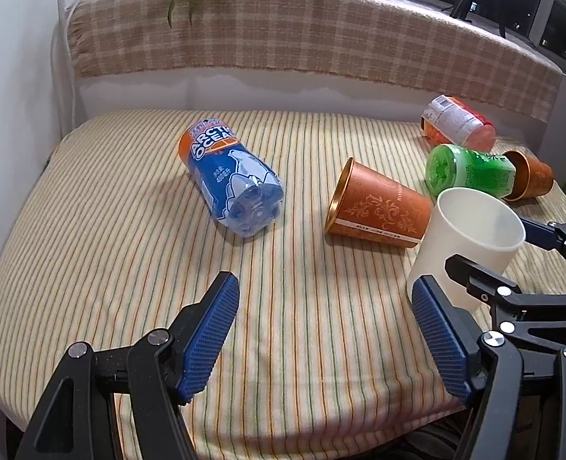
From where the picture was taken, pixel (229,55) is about 37.1 cm away.
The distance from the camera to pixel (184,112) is 41.2 cm.
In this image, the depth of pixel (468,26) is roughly 32.2 cm.
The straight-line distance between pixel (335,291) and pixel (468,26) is 45.2 cm.
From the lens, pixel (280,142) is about 36.8 cm away.
